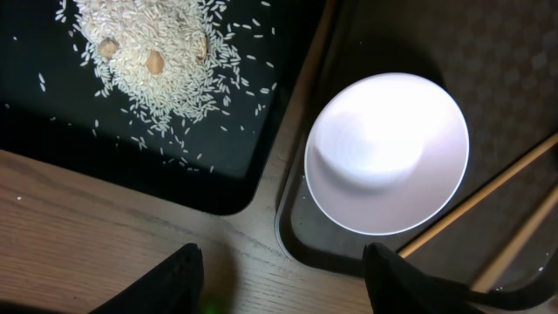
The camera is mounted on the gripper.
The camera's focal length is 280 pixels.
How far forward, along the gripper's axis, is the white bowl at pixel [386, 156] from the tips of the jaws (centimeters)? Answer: Around 14.9 cm to go.
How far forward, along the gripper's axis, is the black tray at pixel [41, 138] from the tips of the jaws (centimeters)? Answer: Around 14.3 cm to go.
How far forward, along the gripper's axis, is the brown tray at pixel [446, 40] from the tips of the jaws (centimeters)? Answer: Around 17.5 cm to go.
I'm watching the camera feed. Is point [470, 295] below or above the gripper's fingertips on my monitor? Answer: Point [470, 295] appears below the gripper's fingertips in the frame.
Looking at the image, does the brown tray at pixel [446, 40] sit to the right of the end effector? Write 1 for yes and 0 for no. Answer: 1
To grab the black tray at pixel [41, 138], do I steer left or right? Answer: It's left for the black tray at pixel [41, 138].
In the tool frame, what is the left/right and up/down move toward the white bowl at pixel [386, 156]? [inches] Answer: Shift 3.6 in right and 1.4 in down.
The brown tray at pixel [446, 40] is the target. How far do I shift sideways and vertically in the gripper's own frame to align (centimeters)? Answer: It's 13.4 cm right and 5.7 cm up.
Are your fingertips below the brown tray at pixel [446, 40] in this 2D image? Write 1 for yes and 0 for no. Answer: 1.
